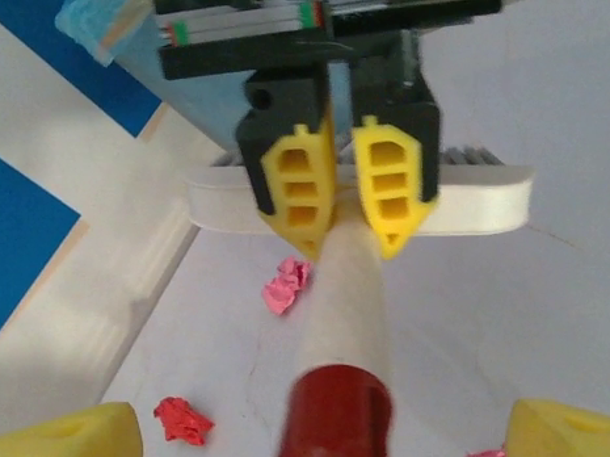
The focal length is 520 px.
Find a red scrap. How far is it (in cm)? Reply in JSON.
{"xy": [184, 423], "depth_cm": 43.9}
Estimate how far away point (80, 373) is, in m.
0.62
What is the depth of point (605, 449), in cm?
7.3
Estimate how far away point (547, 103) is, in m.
0.43
